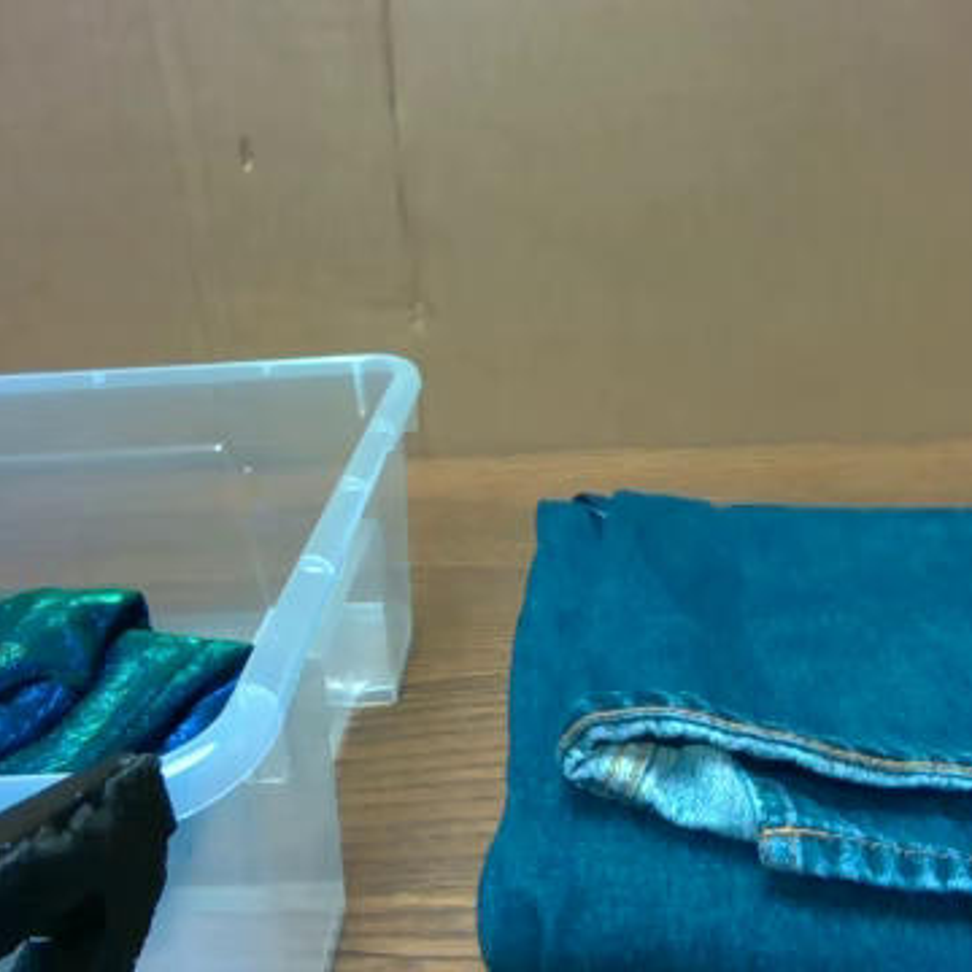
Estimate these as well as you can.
Query: After spinning the image half a turn, is the container at column 193, row 484 on the left-hand side?
Result: No.
Query: Suppose the image were accidentally flipped top-to-bottom. On which side of centre would the container at column 193, row 484 then be, left or right?
Result: Left.
Query: If the robot turns its camera a little to the right, does the blue garment at column 787, row 673 move toward the middle of the view?
Result: Yes.
